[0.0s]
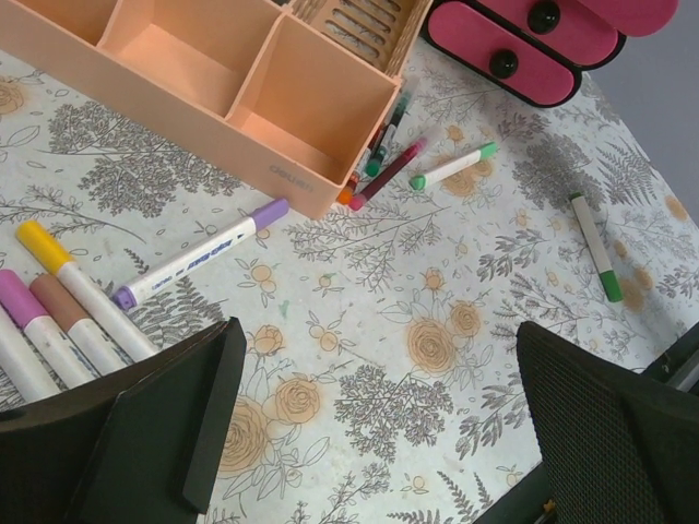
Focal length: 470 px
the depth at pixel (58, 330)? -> Its depth is about 0.236m.
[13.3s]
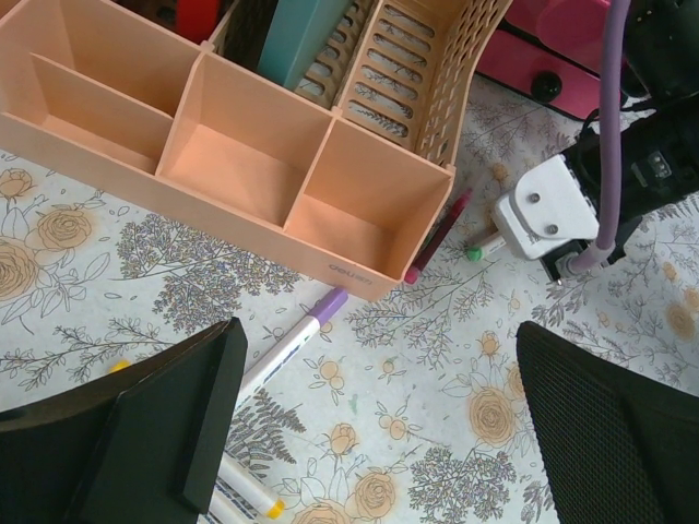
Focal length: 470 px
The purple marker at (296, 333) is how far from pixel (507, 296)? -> Around 0.186m.
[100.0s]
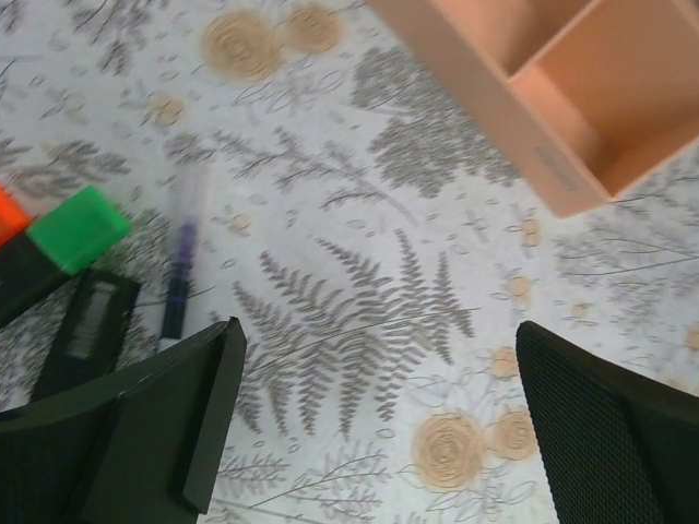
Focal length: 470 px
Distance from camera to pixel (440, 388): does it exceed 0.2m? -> yes
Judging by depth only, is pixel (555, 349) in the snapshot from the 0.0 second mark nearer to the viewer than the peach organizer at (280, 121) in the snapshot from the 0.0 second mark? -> yes
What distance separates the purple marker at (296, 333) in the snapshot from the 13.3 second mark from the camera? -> Looks like 0.304m.
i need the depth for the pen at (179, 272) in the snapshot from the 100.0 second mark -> Approximately 0.228m.
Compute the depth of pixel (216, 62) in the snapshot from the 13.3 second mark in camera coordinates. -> Around 0.268m.
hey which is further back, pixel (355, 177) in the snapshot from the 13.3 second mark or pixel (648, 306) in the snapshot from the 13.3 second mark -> The more distant is pixel (648, 306) in the snapshot from the 13.3 second mark.
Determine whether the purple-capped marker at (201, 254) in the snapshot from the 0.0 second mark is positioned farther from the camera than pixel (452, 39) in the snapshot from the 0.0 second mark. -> no
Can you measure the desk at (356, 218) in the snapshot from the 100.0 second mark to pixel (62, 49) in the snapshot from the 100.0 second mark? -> About 0.161m.
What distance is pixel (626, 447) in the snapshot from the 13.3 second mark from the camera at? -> 0.077m or so.
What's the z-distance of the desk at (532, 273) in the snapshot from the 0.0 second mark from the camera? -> I'd say 0.410m.
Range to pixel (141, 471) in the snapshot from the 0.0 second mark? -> Approximately 0.089m.
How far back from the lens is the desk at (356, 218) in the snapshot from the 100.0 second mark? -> Depth: 0.250m.
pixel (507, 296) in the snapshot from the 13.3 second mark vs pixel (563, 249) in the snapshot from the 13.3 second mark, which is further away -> Pixel (507, 296) in the snapshot from the 13.3 second mark, by depth.
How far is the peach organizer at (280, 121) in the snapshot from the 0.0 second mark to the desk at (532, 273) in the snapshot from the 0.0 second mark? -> About 0.250m, straight-line.
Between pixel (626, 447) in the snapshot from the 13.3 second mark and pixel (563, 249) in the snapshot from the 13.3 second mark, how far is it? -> About 0.199m.
